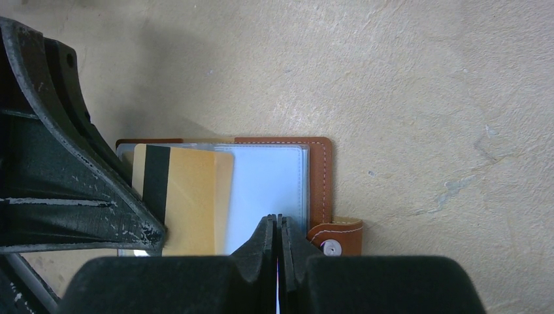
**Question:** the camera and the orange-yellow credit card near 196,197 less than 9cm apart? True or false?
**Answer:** false

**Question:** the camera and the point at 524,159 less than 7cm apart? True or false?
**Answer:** false

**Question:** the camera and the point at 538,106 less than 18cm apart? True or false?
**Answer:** true

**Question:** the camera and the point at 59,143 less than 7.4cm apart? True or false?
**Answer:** false

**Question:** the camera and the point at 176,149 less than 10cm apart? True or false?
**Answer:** false

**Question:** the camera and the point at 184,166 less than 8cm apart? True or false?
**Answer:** false

